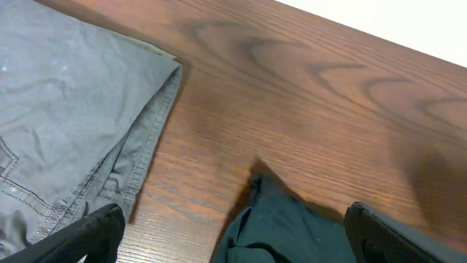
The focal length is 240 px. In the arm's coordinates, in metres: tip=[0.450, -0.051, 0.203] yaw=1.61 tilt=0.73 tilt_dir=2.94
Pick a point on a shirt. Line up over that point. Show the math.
Shirt: pixel (233, 245)
Spot straight below the gripper: (198, 198)
Offset right in the image ≈ 0.045 m
Offset up in the image ≈ -0.054 m
Image right, in the arm's axes = (cos(yaw), sin(yaw)) = (cos(1.61), sin(1.61)) = (-0.039, 0.999)
Image up, in the arm's axes = (-sin(yaw), cos(yaw)) = (-0.999, -0.039)
Move = offset right × image right + offset up × image up = 0.045 × (-0.039, 0.999) + (-0.054) × (-0.999, -0.039) = (0.052, 0.047) m
New position = tip + move = (0.450, -0.051) + (0.052, 0.047) = (0.502, -0.004) m
Distance to move = √(0.052² + 0.047²) = 0.070 m
Already lined up (within 0.02 m)? 0.070 ≥ 0.02, so no
